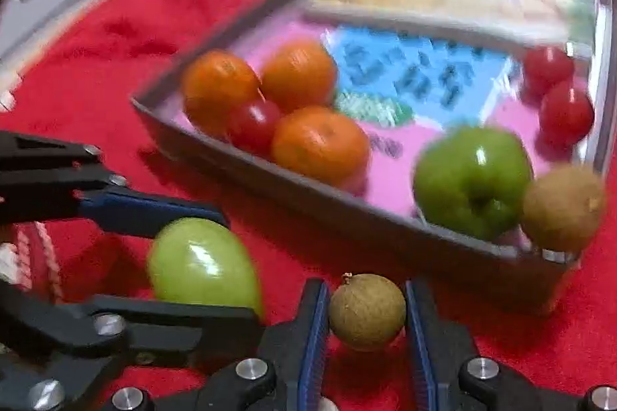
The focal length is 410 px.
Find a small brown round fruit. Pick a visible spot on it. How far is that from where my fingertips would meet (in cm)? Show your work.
Where the fingertips would meet: at (372, 296), depth ≈ 12.9 cm
Small brown round fruit: at (367, 312), depth ≈ 10.6 cm
Ahead = object depth − fingertip depth = 10.6 − 12.9 = -2.3 cm
Right of the fingertips ≈ -0.1 cm
Down from the fingertips ≈ -0.2 cm
Straight-line distance = √(ahead² + right² + down²) = √((-2.3)² + (-0.1)² + (-0.2)²) = 2.3 cm
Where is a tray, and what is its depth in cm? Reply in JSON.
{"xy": [347, 204], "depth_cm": 13.5}
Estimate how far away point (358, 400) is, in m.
0.123
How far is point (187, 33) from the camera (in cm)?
31.7
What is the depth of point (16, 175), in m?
0.106
